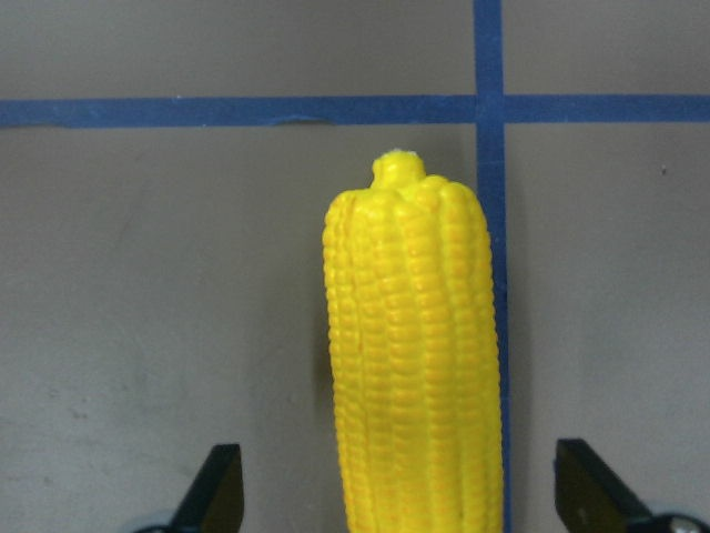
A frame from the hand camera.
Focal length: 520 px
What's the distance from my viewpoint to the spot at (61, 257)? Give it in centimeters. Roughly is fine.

17 centimeters

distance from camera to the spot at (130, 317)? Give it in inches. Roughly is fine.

7 inches

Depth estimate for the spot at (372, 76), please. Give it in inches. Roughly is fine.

7 inches

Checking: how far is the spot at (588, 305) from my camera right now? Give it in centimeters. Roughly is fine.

18 centimeters

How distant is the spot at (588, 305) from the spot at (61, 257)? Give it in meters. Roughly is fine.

0.18 meters

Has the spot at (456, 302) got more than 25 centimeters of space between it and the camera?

no

